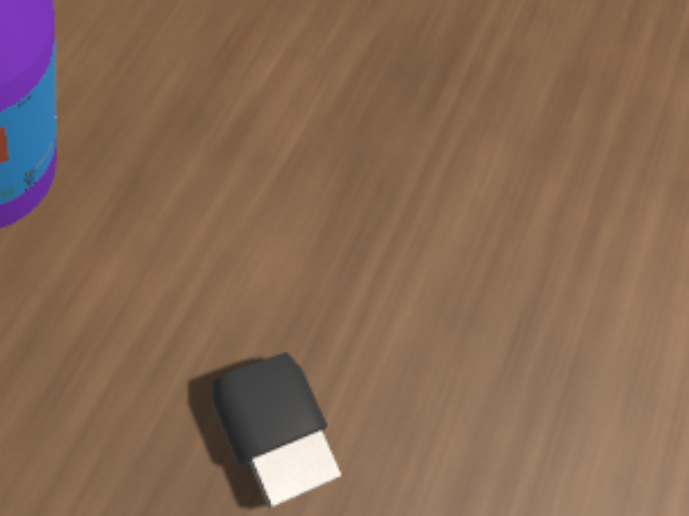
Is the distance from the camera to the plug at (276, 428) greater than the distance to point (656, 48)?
Nope
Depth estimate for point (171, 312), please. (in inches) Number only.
10.3
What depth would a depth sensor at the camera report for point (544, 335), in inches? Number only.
11.6
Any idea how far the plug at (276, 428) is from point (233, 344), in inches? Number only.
1.3
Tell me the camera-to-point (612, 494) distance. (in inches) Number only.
11.0
